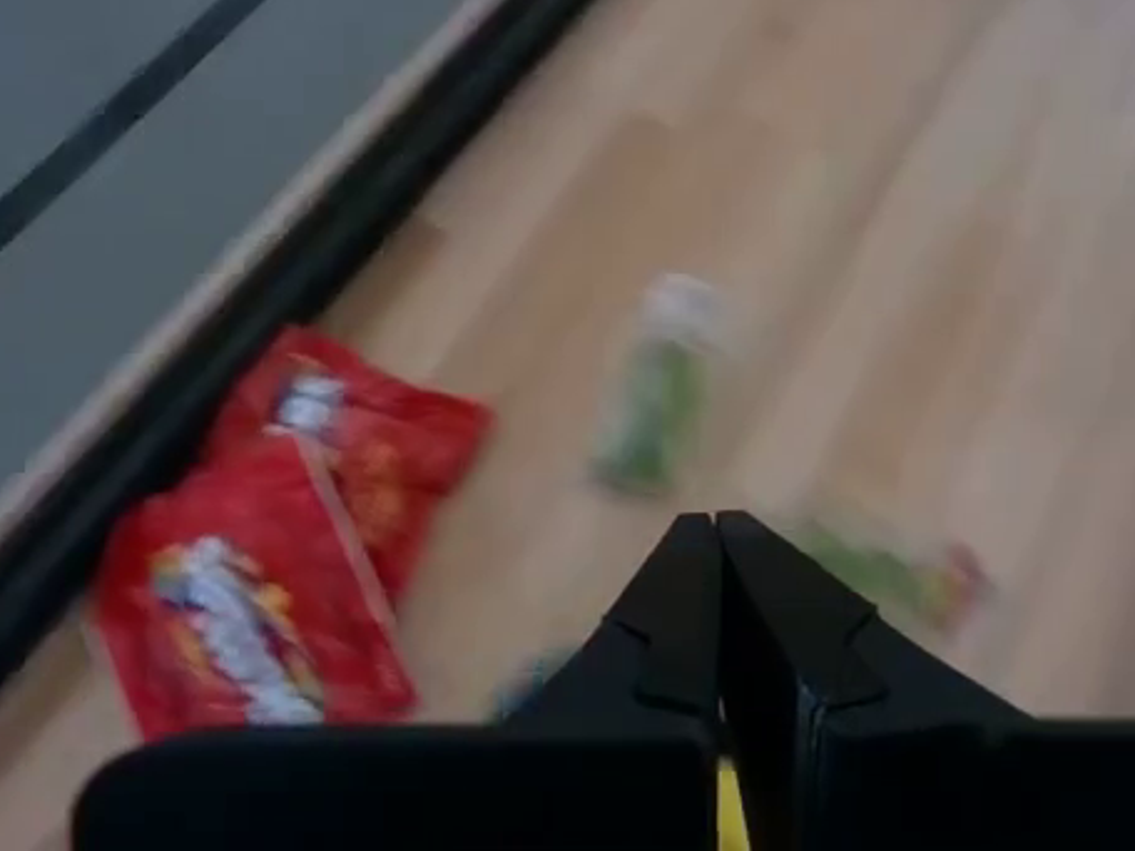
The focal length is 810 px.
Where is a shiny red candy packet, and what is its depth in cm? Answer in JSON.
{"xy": [242, 623], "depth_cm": 20.7}
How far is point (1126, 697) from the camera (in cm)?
21.5
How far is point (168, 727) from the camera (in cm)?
20.5
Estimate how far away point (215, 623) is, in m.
0.21
